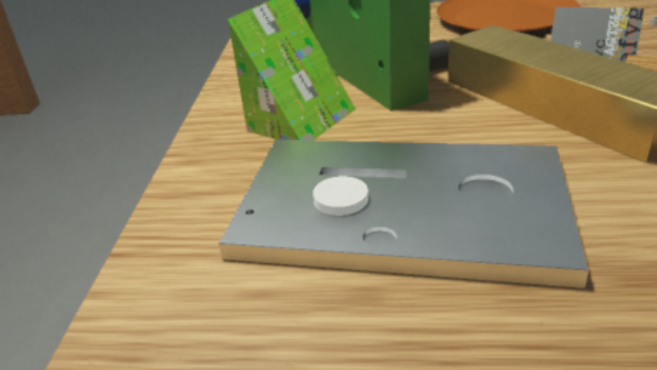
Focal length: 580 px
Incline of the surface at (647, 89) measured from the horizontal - 0°
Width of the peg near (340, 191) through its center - 0.037 m
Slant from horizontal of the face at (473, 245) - 0°
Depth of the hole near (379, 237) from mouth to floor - 0.003 m
